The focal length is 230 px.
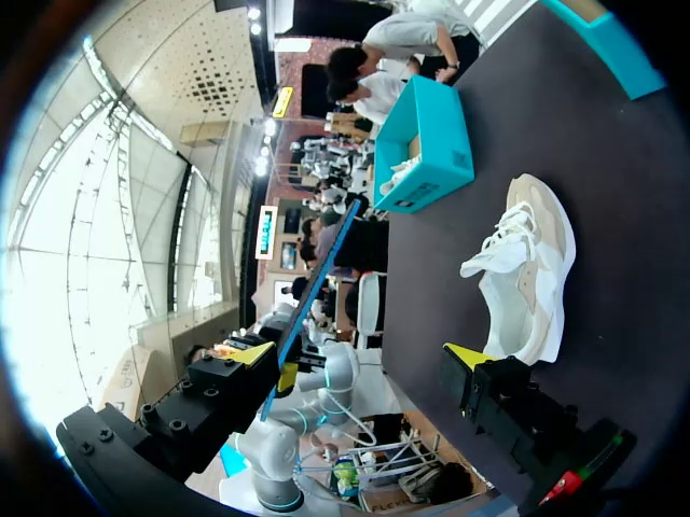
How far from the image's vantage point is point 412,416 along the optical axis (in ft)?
6.601

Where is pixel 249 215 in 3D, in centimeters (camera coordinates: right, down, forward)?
(-350.0, -155.6, 647.6)

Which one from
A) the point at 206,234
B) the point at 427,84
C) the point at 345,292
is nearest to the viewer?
the point at 427,84

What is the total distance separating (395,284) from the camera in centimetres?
90.9

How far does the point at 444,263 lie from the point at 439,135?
0.322 m

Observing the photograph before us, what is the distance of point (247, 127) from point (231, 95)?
48.77 inches

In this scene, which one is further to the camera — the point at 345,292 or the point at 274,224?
the point at 274,224

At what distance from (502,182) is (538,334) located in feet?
0.965

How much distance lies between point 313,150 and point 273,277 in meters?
4.162

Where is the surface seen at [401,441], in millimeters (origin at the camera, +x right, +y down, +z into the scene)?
(489, 2078, 2052)

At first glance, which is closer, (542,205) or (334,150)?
(542,205)

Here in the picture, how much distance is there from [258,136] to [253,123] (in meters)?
0.455

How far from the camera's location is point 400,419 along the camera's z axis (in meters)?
2.155

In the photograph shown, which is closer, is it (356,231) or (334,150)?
(356,231)

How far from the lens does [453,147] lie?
0.430 meters

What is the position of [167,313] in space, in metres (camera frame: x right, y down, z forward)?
(-4.927, 1.255, 4.157)

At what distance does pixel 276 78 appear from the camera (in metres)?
4.698

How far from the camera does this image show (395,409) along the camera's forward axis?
2.857 ft

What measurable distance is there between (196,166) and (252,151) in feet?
5.940

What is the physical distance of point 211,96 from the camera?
12.433 ft

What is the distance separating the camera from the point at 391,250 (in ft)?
3.163

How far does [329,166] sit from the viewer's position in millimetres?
4828

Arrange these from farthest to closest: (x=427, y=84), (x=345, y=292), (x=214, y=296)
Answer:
(x=214, y=296) > (x=345, y=292) > (x=427, y=84)
